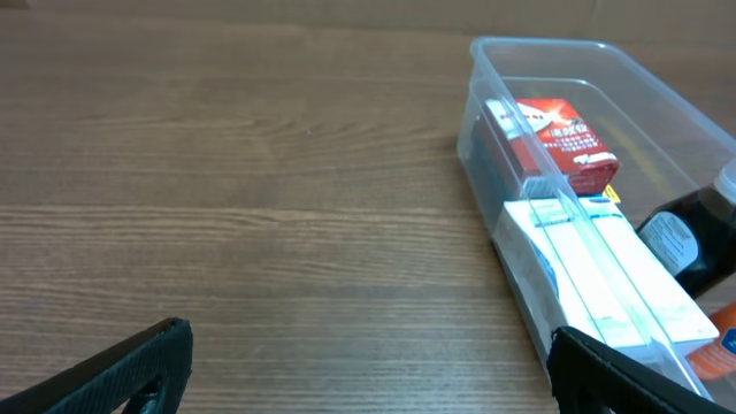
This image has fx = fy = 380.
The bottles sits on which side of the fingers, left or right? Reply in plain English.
I'd say right.
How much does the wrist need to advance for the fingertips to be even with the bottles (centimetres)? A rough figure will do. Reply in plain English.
It's 12 centimeters.
